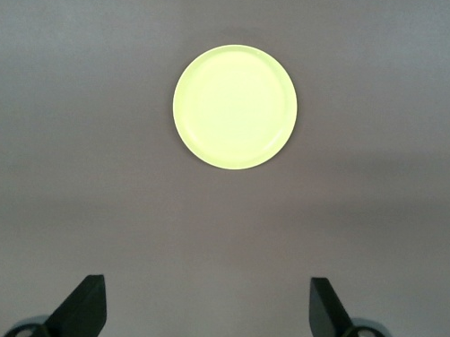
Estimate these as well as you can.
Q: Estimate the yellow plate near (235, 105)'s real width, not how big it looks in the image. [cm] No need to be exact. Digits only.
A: 18
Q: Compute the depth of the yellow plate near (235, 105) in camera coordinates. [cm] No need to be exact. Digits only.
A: 53
